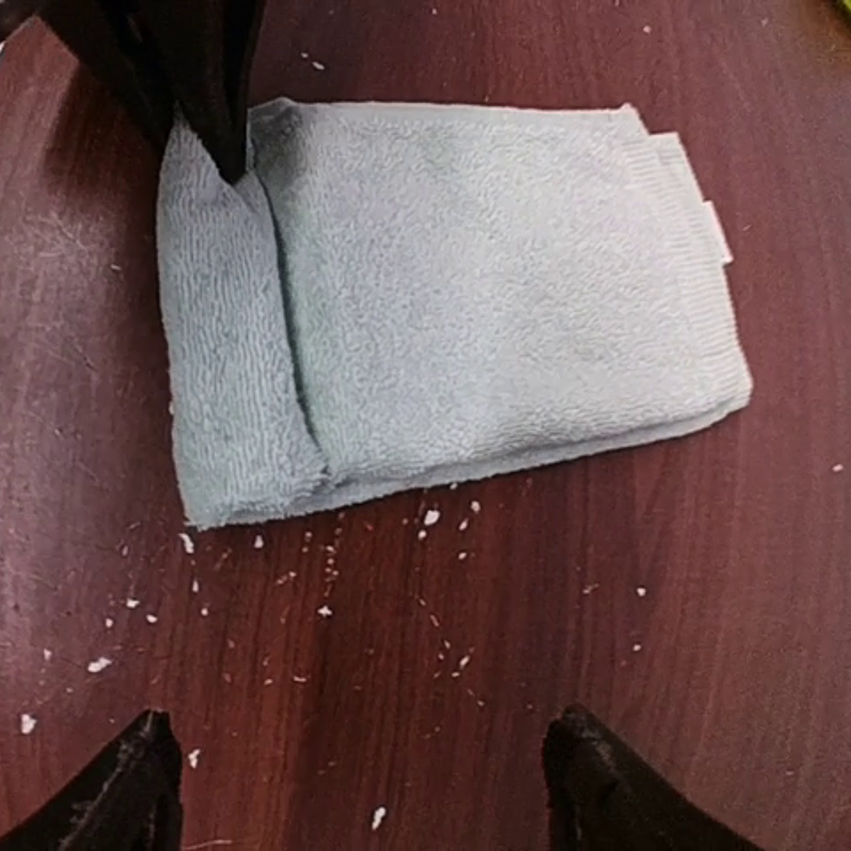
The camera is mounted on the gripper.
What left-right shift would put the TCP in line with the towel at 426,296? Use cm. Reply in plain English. The off-center distance of the towel at 426,296 from the gripper centerline is 1.9cm to the right.
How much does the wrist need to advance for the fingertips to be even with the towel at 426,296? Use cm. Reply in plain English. Along the gripper's pointing direction, the towel at 426,296 lies ahead of the fingertips by 11.4cm.
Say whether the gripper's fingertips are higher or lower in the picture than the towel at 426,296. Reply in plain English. The gripper's fingertips are lower in the picture.
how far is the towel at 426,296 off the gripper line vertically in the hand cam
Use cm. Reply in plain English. According to the wrist camera, the towel at 426,296 sits relative to the claw's center line at 5.0cm up.
